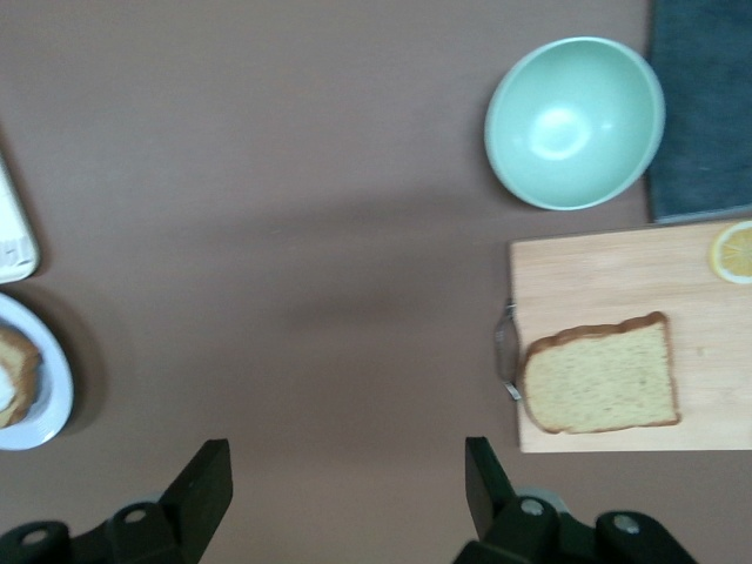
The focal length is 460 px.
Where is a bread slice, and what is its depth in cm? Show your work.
Location: (596, 378)
Edge pixels: (522, 385), (671, 367)
Size in the image = √((671 - 522)² + (385 - 367)²) = 150 px
Physical size ≈ 13.9 cm
Depth = focal length · physical size / size in the image = 460 · 13.9 / 150 = 42.6 cm
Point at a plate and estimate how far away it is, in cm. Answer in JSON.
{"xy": [48, 414], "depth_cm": 56.7}
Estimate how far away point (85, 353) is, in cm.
56.6
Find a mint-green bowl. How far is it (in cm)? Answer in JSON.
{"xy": [576, 116], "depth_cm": 39.8}
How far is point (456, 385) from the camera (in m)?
0.501
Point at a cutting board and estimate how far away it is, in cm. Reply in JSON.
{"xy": [615, 276], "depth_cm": 43.2}
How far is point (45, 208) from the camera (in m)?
0.516
